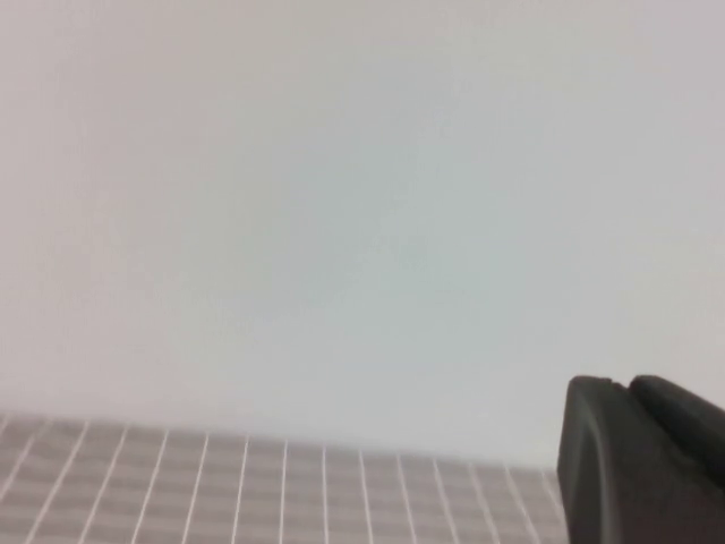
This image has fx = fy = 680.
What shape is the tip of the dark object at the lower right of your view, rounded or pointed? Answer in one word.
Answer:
Rounded
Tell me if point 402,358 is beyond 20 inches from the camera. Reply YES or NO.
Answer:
YES
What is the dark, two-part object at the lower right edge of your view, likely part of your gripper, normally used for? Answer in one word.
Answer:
Grasping
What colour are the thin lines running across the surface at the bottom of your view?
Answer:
The thin lines are white.
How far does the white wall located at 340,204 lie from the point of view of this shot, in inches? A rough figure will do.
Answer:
30
